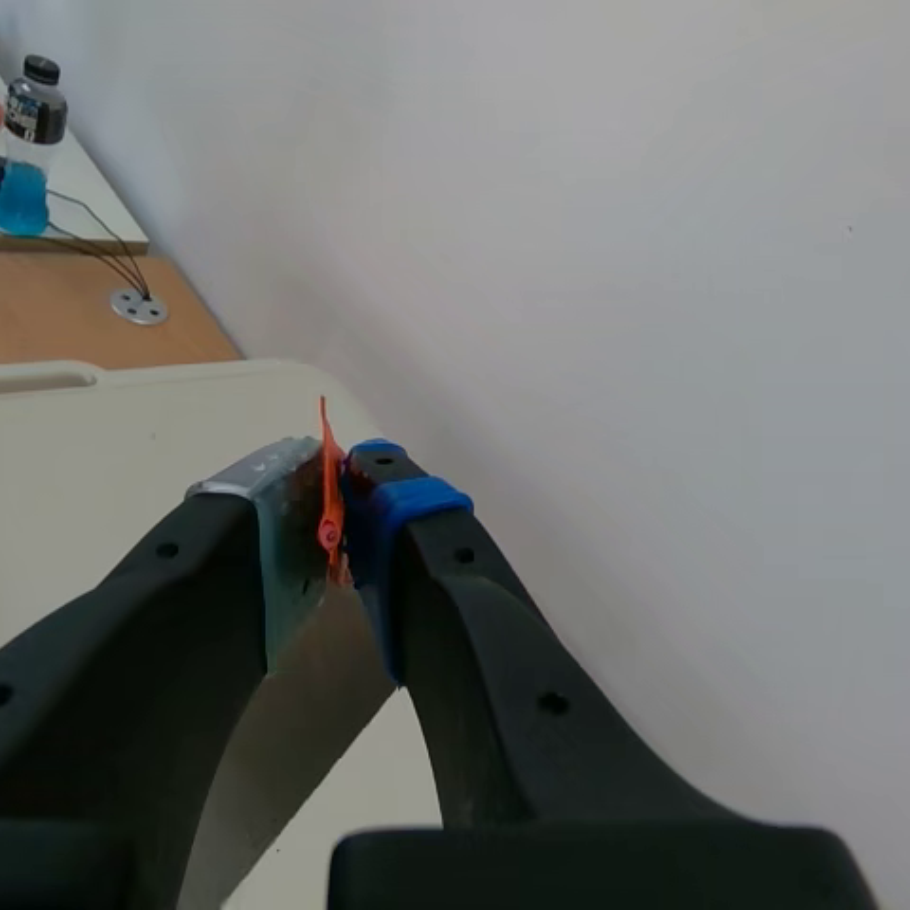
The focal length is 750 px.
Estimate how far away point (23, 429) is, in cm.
48.7
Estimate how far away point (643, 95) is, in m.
0.584
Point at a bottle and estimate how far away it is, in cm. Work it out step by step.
Pixel: (38, 109)
Opposite edges: (20, 234), (43, 58)
Apparent size = √((43 − 20)² + (234 − 58)²) = 177 px
Real size ≈ 22.4 cm
Distance from the camera = focal length × real size ÷ apparent size = 750 × 22.4 ÷ 177 = 94.9 cm
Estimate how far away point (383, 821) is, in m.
0.403
